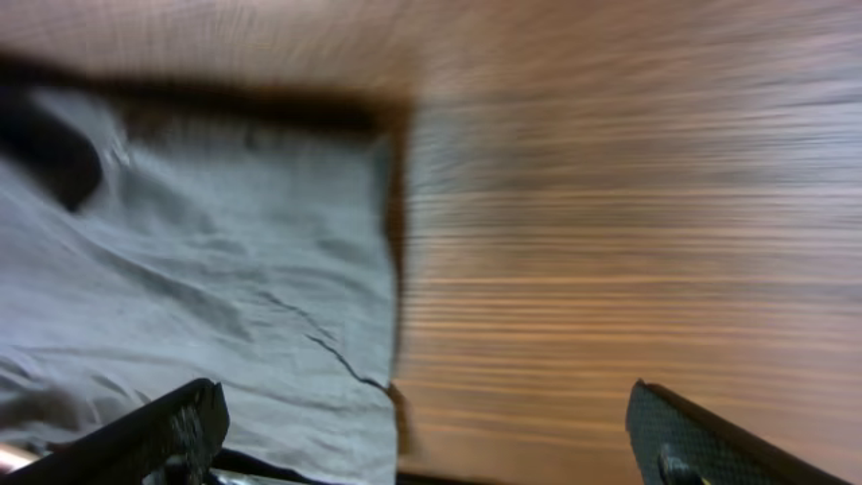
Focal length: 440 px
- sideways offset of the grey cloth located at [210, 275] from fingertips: left by 84 mm
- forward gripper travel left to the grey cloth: 75 mm
